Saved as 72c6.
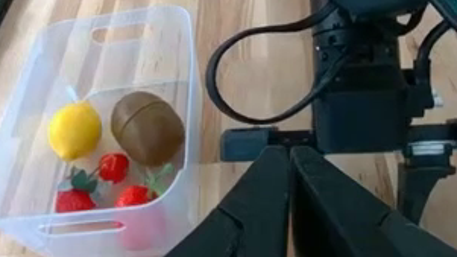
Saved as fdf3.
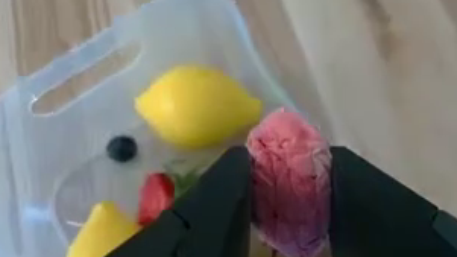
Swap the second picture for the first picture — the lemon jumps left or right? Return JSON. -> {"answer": "left"}
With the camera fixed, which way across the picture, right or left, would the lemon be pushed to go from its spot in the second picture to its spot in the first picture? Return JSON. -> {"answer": "left"}
